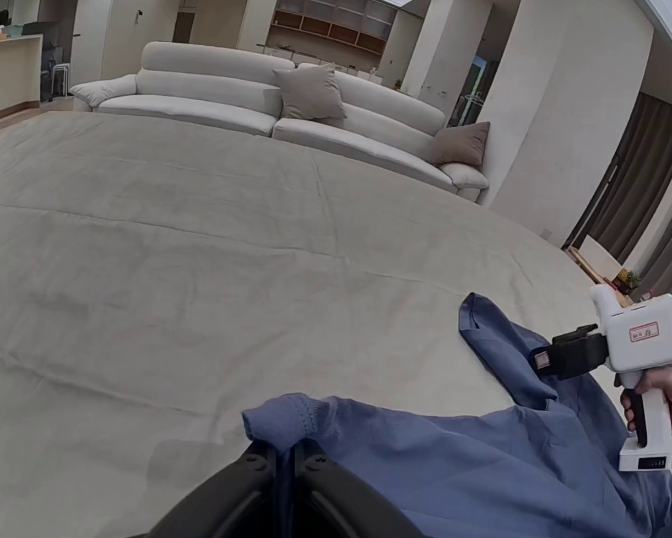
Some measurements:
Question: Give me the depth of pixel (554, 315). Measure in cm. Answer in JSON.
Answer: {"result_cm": 51.1}

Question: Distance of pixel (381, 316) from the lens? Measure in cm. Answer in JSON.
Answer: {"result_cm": 31.3}

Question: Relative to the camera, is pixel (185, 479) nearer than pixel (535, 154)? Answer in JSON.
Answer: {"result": true}

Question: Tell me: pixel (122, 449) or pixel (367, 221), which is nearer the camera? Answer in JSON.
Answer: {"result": "pixel (122, 449)"}

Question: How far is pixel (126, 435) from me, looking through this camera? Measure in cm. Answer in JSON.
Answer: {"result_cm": 13.7}

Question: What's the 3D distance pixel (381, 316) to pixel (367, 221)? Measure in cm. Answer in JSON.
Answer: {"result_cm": 22.3}

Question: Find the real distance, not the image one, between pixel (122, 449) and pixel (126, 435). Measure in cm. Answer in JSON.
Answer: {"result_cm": 0.9}

